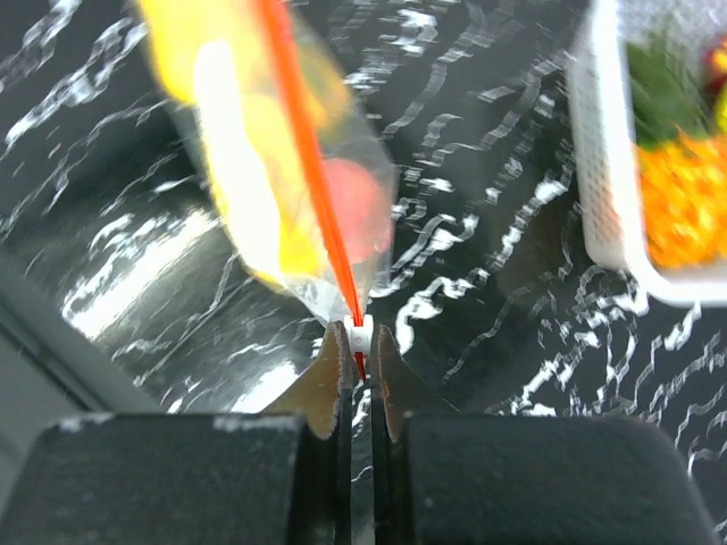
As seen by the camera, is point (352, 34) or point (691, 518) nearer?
point (691, 518)

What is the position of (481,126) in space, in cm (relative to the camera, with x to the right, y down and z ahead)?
(10.0, -13.4, 39.4)

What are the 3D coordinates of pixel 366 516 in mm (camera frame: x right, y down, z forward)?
(0, 57, 105)

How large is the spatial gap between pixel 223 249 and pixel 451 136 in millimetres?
217

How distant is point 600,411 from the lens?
15.17 inches

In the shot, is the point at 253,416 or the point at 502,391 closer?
the point at 253,416

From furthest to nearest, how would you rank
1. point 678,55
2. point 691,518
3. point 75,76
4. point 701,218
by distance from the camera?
1. point 75,76
2. point 678,55
3. point 701,218
4. point 691,518

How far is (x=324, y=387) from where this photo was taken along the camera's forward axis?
9.0 centimetres

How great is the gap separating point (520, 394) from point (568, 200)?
17.8 centimetres

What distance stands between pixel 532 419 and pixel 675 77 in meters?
0.390

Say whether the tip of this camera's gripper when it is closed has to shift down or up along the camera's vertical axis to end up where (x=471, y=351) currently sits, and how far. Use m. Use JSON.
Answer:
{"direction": "down", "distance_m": 0.043}

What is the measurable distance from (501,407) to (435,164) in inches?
8.47

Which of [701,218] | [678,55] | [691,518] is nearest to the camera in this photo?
[691,518]

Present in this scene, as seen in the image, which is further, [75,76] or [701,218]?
[75,76]

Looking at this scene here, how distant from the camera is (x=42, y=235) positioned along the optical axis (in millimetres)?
342

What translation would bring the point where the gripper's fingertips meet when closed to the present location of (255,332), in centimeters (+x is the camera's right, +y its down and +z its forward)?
(-8.9, 2.4, 20.6)

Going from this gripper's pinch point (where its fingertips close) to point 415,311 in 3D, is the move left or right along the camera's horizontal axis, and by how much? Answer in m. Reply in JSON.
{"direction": "right", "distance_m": 0.041}

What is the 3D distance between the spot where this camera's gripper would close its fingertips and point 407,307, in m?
0.226

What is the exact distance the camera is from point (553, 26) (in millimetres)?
412

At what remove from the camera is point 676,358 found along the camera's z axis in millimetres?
399

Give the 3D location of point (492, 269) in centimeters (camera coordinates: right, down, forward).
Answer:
(10.7, -0.7, 38.4)

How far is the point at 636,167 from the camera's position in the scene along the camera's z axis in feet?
1.046

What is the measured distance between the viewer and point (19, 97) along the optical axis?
34.8cm

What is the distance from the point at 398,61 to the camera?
39.0 centimetres

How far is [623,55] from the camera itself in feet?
1.062

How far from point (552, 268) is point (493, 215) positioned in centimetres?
7.1

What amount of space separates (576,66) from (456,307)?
23.0 centimetres
